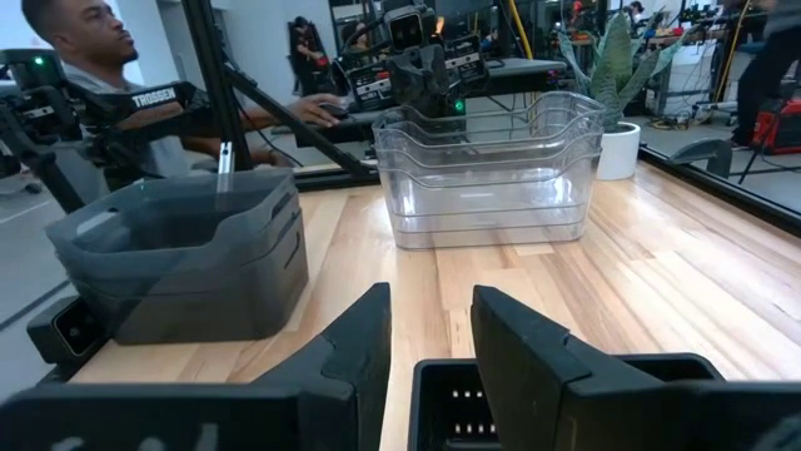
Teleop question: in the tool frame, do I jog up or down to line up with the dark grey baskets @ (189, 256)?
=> down
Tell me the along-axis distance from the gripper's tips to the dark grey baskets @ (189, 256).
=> around 205 millimetres
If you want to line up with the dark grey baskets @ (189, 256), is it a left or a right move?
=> left
